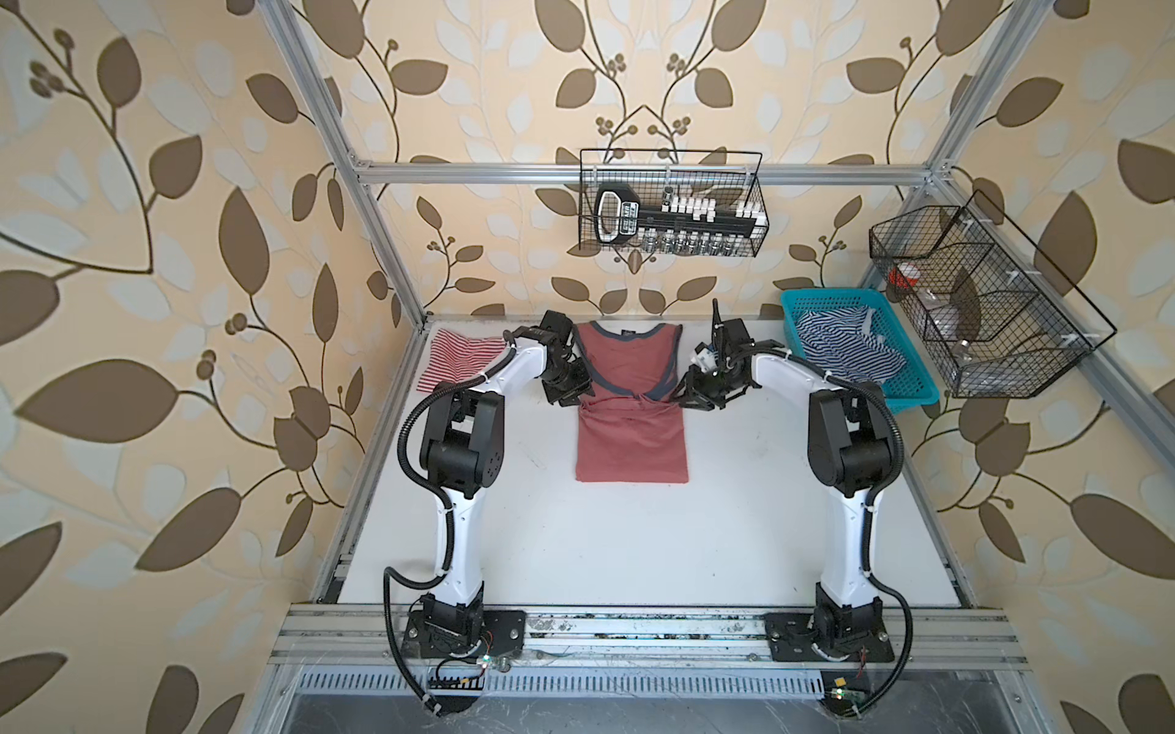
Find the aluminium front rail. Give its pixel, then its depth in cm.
(354, 636), 77.0 cm
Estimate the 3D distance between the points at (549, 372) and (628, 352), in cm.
35.7
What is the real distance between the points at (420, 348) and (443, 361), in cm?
14.7
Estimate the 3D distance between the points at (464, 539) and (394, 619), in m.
0.319
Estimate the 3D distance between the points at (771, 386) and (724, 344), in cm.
17.3
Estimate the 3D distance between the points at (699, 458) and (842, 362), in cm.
44.8
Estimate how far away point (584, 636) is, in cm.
76.9
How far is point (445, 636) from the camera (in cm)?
69.1
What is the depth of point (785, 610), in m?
0.790
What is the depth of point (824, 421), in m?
0.582
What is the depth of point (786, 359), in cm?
71.2
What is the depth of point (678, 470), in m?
0.935
